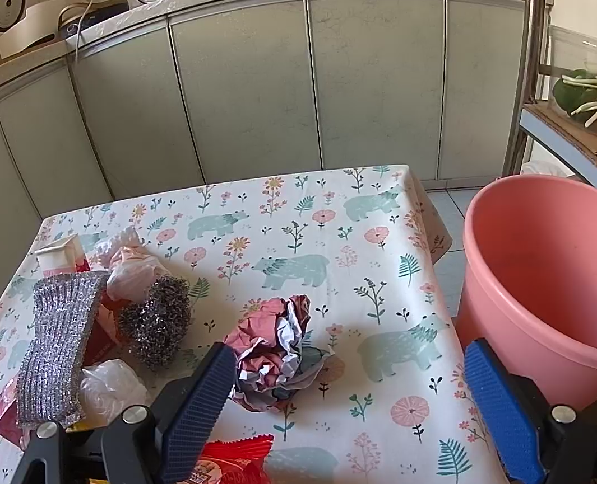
Prompt: Depth reading at point (538, 155) in centimetres? Use a full sentence.
Response: From the viewpoint of this photo, point (538, 155) is 96.8 cm away.

Prompt: Depth reading at point (173, 274) in centimetres? Use a full sentence.
Response: From the viewpoint of this photo, point (173, 274) is 31.1 cm away.

Prompt: Depth reading at point (397, 221) in centimetres? Use a full sentence.
Response: From the viewpoint of this photo, point (397, 221) is 30.6 cm away.

